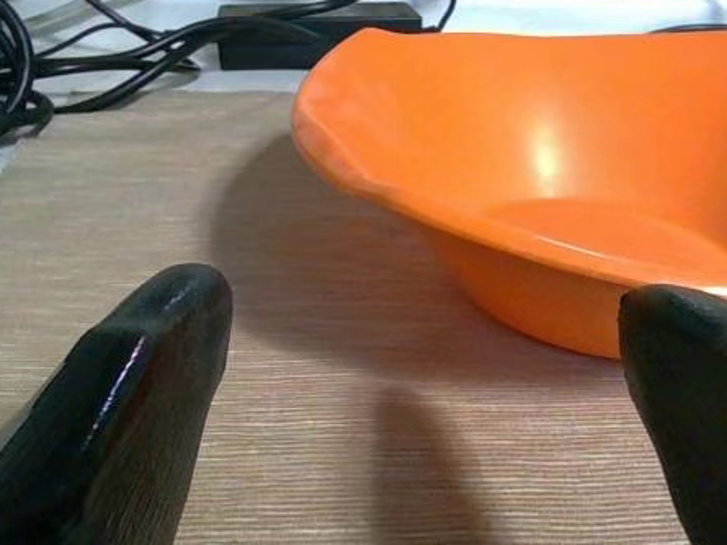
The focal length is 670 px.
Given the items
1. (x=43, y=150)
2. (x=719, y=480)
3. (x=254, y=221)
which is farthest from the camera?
(x=43, y=150)

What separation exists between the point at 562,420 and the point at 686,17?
0.440 m

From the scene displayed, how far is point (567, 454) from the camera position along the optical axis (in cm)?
14.8

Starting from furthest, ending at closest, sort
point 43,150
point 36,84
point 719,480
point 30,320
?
point 36,84, point 43,150, point 30,320, point 719,480

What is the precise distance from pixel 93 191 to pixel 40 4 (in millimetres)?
255

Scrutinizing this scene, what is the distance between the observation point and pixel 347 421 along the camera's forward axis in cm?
15.6

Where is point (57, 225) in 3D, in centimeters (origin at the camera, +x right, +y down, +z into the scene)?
(-10.9, -1.7, 23.6)

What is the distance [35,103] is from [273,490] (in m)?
0.275

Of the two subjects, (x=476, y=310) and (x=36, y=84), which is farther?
(x=36, y=84)

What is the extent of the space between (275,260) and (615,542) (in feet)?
0.426

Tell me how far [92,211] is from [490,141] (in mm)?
153

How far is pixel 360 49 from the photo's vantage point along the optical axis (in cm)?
23.0

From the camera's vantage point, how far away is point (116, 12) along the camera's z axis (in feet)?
1.445

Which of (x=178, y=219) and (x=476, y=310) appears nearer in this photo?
(x=476, y=310)

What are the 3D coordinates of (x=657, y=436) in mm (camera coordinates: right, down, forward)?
(41, 23, 91)

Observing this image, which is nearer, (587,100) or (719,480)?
(719,480)

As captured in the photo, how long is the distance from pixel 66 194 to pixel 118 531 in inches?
8.68

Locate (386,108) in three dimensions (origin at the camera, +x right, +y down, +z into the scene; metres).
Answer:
(0.008, -0.057, 0.226)

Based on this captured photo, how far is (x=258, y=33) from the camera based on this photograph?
410 mm

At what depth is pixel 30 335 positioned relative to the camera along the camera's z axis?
182 mm

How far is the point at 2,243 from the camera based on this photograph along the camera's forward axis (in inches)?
8.83

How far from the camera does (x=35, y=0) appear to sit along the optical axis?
43.4 centimetres

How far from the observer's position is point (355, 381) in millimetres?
168
